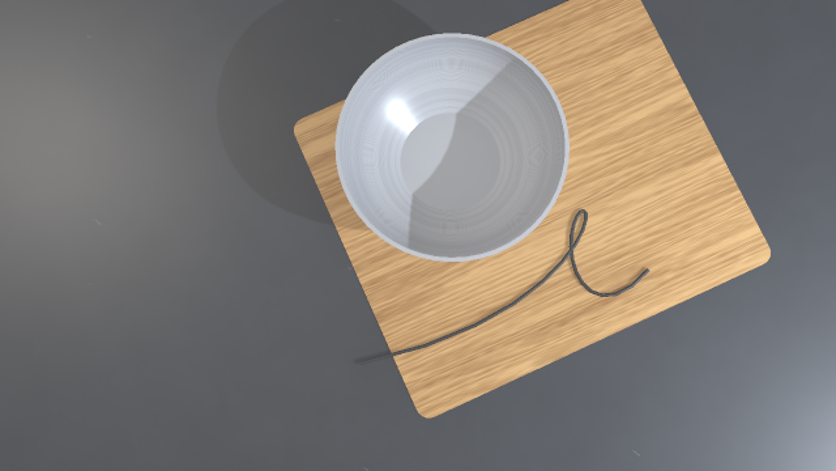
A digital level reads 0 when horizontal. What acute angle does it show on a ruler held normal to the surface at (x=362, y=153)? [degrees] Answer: 44°
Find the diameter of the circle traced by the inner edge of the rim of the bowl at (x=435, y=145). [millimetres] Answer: 226 mm
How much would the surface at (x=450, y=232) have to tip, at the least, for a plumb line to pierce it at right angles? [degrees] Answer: 40°
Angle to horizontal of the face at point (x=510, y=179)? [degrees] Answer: 35°
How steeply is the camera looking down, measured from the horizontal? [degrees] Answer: 82°
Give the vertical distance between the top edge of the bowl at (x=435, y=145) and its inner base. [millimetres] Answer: 70 mm
